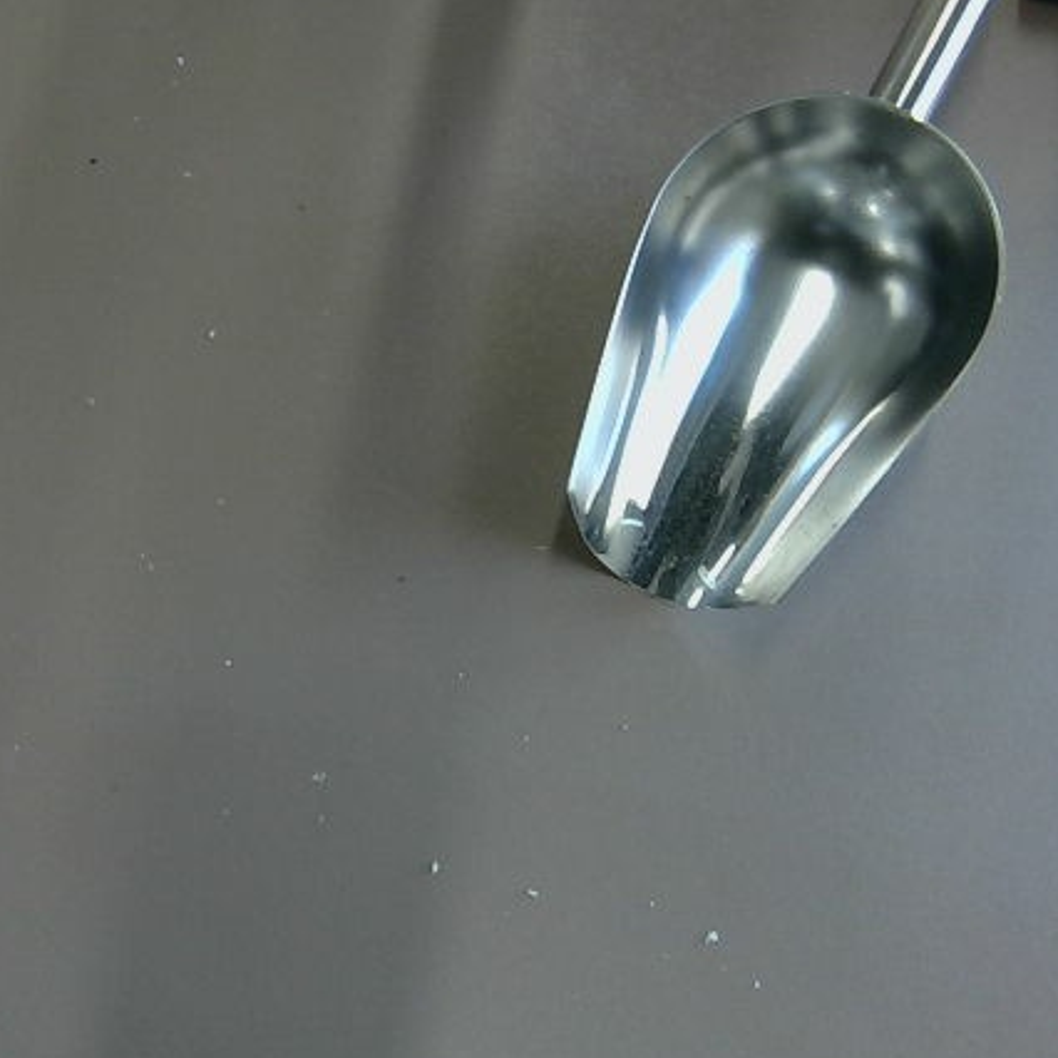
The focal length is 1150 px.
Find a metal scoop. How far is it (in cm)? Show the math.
Pixel: (818, 257)
Endpoints: (704, 143), (974, 346)
Span in the image = √((974 − 704)² + (346 − 143)²) = 338 px
True span ≈ 9.2 cm
Distance = focal length × true span ÷ span in the image = 1150 × 9.2 ÷ 338 = 31.3 cm
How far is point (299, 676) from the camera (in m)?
0.341
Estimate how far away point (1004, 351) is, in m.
0.346
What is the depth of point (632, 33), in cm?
36.7
